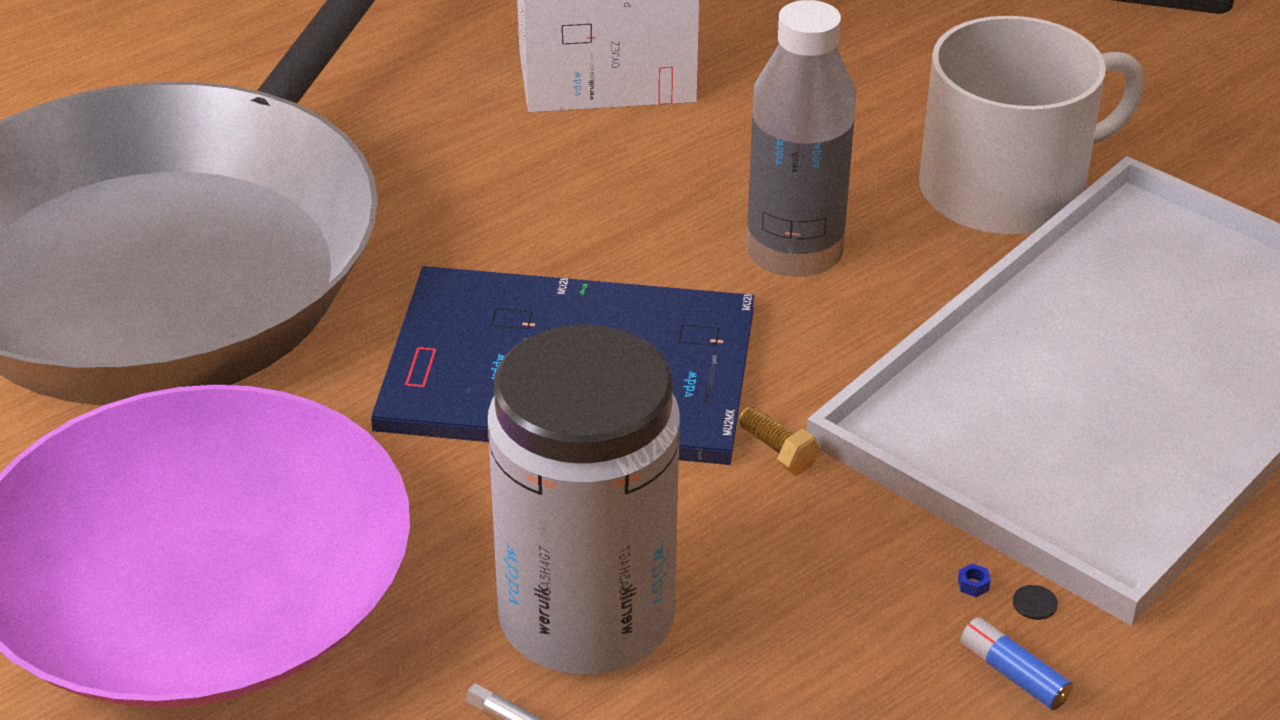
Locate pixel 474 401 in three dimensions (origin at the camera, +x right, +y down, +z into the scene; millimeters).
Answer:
(-79, 20, 1044)

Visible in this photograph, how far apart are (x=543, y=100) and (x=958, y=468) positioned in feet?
1.188

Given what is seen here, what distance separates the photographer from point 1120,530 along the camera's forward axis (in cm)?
98.8

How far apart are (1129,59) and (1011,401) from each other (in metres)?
0.230

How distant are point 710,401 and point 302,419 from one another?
0.195 meters

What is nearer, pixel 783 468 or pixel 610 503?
pixel 610 503

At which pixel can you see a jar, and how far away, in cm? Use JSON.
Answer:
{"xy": [584, 497], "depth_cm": 85.0}

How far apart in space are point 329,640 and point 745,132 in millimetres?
466

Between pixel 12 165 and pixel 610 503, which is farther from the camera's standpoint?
pixel 12 165

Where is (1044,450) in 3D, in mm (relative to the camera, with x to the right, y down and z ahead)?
(191, 43, 1029)

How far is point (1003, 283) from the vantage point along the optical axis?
3.684 feet

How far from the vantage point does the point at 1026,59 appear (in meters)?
1.191

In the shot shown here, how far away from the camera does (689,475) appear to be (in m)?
1.019

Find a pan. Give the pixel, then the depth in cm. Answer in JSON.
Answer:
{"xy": [176, 228], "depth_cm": 115.5}

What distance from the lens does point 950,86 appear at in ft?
3.697

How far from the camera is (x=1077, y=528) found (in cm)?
98.9

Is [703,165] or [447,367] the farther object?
[703,165]

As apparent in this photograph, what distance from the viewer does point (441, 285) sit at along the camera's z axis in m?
1.112

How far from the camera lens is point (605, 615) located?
0.895 metres
